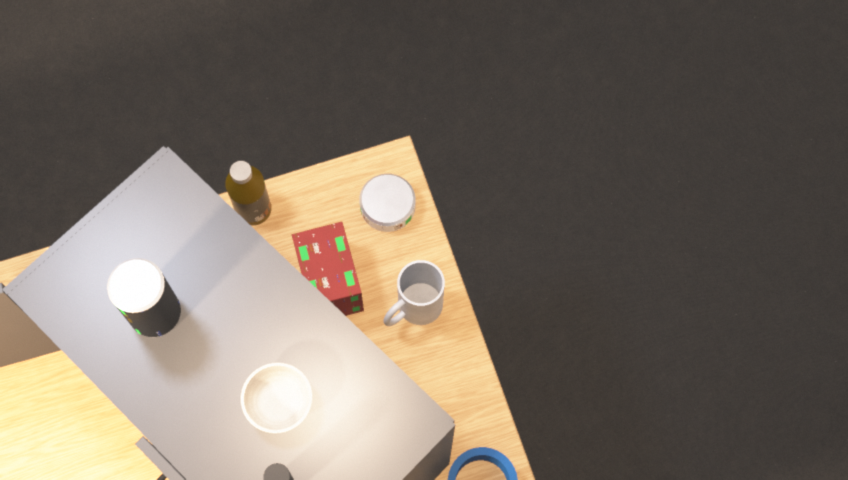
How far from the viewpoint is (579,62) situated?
301.8 cm

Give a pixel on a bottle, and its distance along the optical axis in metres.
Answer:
(248, 193), 1.866 metres

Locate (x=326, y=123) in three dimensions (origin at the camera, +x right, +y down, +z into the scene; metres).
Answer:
(-0.223, -0.267, 2.964)

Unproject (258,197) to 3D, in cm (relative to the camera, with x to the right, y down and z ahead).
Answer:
(-24.1, -6.2, 188.5)

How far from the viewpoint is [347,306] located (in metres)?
1.89

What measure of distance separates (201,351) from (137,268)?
0.15 meters

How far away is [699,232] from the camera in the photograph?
2.88 metres

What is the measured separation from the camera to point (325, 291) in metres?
1.84

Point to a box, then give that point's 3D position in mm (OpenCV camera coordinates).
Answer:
(330, 266), at (-134, 38, 1854)

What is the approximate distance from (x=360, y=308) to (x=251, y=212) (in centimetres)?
21.6

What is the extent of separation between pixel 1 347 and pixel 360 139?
1277 mm

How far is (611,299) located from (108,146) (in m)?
1.18

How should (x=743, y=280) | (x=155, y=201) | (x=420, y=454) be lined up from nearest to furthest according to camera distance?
(x=420, y=454) → (x=155, y=201) → (x=743, y=280)

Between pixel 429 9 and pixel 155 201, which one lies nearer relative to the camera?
pixel 155 201

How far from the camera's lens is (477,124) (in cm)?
296.5

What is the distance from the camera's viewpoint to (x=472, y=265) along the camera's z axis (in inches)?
112.38

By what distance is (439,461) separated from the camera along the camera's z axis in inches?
68.17

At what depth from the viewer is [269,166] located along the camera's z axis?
2.93 metres

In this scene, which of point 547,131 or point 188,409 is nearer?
point 188,409
